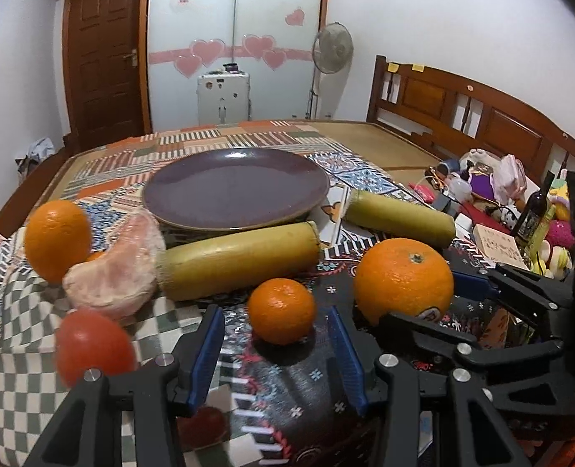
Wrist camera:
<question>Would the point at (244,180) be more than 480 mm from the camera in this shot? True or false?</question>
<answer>false</answer>
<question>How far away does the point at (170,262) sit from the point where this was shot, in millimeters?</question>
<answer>138 mm</answer>
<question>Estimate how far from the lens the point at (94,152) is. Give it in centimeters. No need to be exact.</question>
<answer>94 cm</answer>
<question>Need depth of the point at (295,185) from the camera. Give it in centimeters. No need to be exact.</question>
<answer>28 cm</answer>
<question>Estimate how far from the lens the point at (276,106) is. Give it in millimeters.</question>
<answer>2090 mm</answer>
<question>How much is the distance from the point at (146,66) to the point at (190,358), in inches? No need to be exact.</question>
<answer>85 in</answer>
